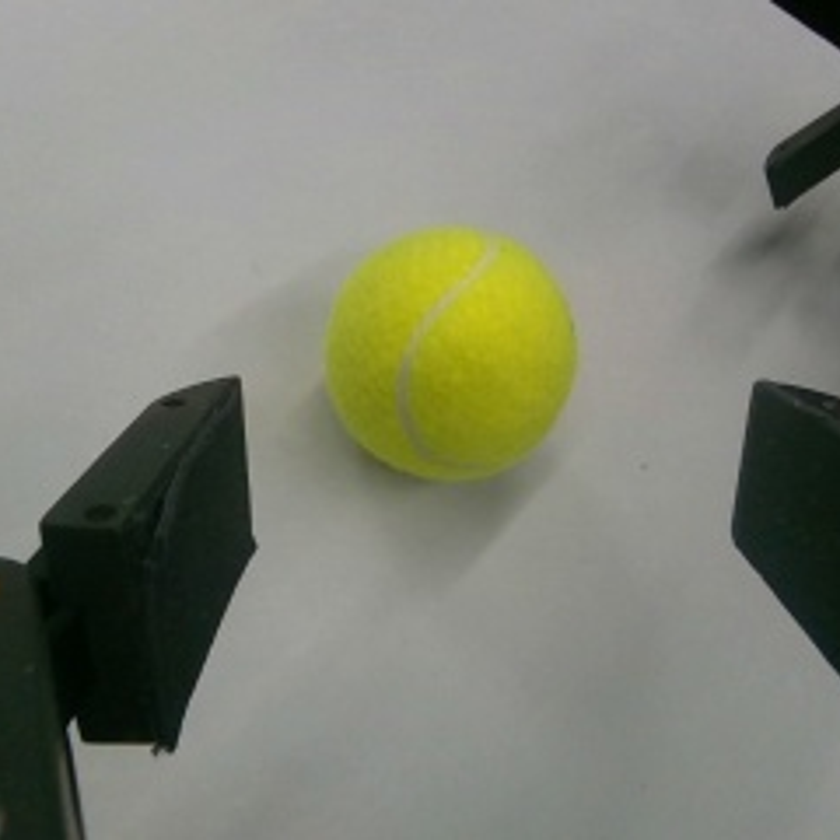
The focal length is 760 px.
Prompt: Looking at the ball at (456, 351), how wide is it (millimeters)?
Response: 63

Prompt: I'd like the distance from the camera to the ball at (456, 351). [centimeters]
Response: 17.3

